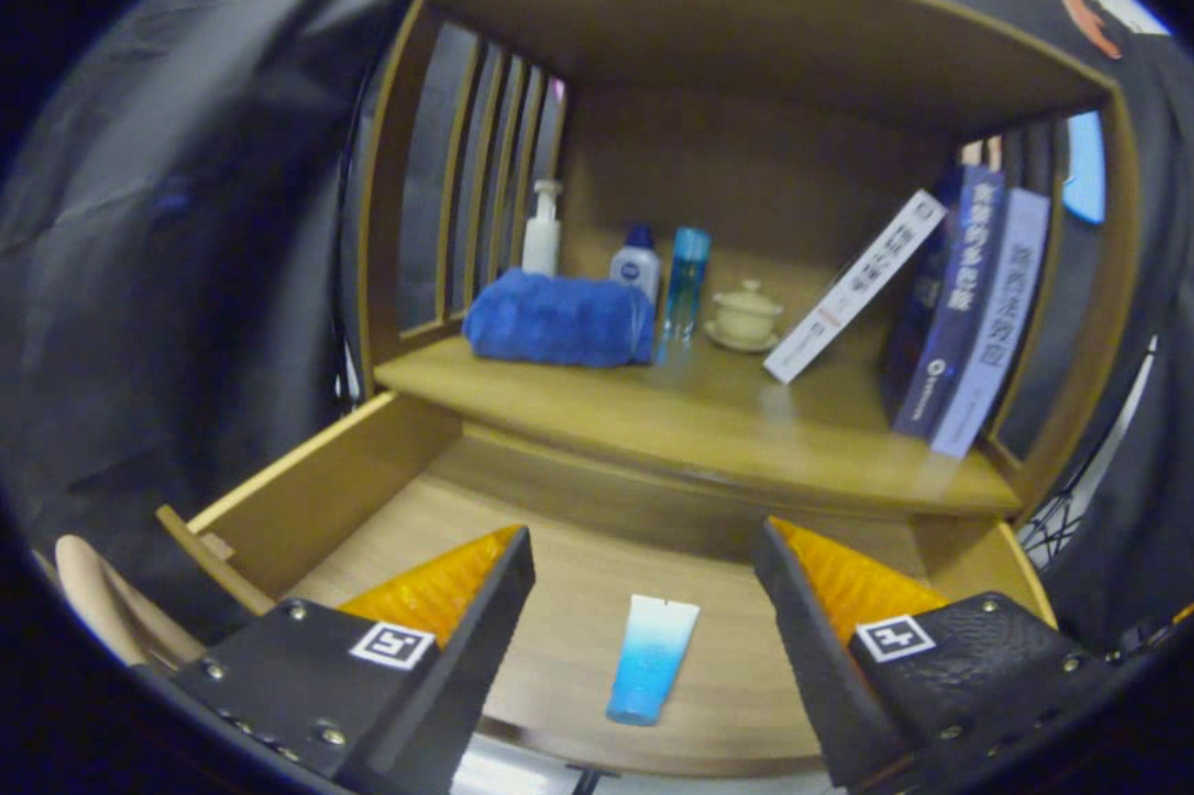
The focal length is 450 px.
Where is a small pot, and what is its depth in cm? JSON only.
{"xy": [745, 321], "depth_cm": 46.9}
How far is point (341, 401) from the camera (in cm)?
69.0
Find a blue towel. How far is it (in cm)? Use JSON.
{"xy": [556, 321], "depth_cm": 37.0}
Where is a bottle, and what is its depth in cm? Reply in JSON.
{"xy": [543, 225], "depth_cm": 49.9}
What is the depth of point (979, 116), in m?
0.308
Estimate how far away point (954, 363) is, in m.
0.305
